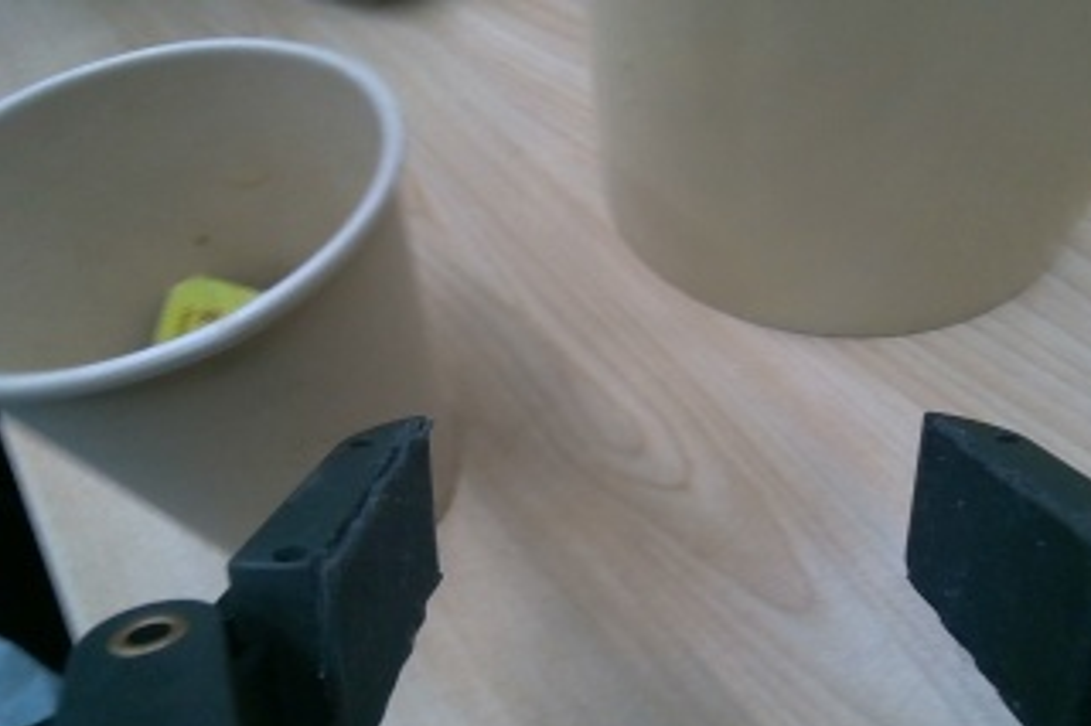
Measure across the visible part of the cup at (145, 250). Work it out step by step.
Physical size ≈ 7.6 cm
Edges: (120, 58), (181, 520)
Apparent size = √((181 - 120)² + (520 - 58)²) = 466 px
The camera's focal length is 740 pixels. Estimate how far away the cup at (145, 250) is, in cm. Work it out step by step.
Depth = focal length × physical size / apparent size = 740 × 7.6 / 466 = 12.1 cm
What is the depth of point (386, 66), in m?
0.273
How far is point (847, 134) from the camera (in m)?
0.139
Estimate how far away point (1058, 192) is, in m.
0.159
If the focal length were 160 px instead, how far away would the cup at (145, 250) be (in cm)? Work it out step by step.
Depth = focal length × physical size / apparent size = 160 × 7.6 / 466 = 2.6 cm
